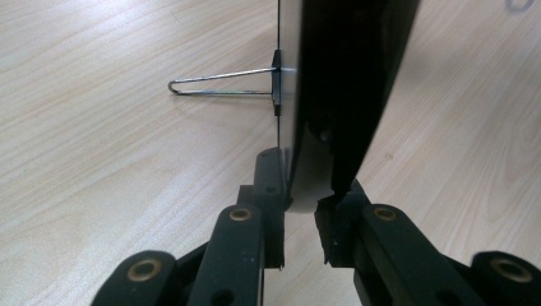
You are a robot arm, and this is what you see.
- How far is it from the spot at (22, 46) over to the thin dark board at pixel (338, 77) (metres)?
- Approx. 0.230 m
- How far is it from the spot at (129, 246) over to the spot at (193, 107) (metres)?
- Approx. 0.093 m
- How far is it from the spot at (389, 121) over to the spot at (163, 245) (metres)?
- Approx. 0.180 m
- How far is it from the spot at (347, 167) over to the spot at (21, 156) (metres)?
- Approx. 0.182 m
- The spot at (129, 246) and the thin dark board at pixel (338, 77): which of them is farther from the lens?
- The spot at (129, 246)
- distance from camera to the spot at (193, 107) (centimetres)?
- Approx. 18.7 cm
